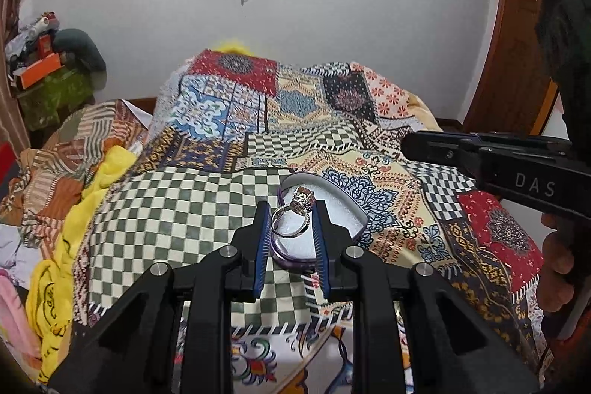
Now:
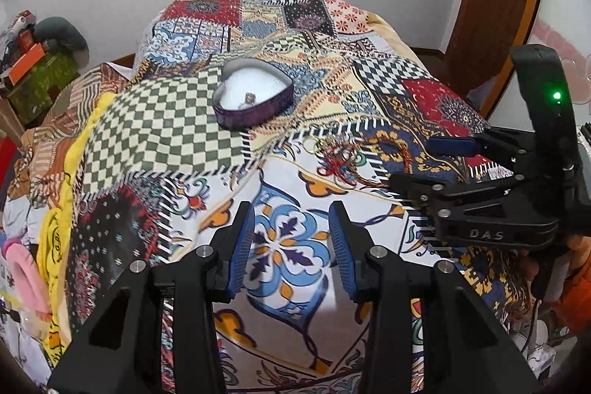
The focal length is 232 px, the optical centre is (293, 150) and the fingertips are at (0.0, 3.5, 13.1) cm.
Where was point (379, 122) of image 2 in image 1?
[453, 271]
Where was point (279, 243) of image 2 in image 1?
out of view
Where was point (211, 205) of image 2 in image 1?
[281, 377]
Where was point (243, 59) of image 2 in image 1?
[305, 176]
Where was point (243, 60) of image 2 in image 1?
[304, 175]
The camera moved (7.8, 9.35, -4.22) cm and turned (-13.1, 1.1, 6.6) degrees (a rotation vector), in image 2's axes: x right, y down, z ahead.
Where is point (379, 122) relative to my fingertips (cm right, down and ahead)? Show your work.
Match in image 1: (453, 271)
Lens distortion: too large to triangulate
Depth ≈ 23.7 cm
Right of the camera ≈ 9.4 cm
Down from the camera ≈ -3.0 cm
Offset = (right, down, depth) - fingertips = (9.4, -3.0, 23.7) - (0.0, 3.5, 13.1) = (9.4, -6.5, 10.6) cm
Would the fingertips close on that exact spot? no
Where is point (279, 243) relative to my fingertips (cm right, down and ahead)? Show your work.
Match in image 1: out of view, so can't triangulate
Depth ≈ 14.1 cm
Right of the camera ≈ -0.9 cm
Down from the camera ≈ 6.1 cm
Offset = (right, down, depth) - fingertips = (-0.9, 6.1, 14.1) - (0.0, 3.5, 13.1) = (-0.9, 2.6, 1.0) cm
Would the fingertips close on that exact spot? no
